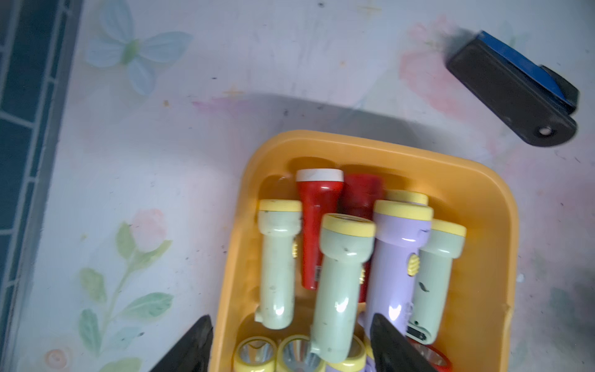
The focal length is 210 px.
teleop check: sideways distance from claw to the yellow tray at (472, 199)? A rough figure will do. Tell me briefly.
Answer: 0.18 metres to the right, roughly.
If the gripper moves 0.3 metres in the direction it points, is it still short of the yellow tray at (472, 199), or not? Yes or no?
Answer: No
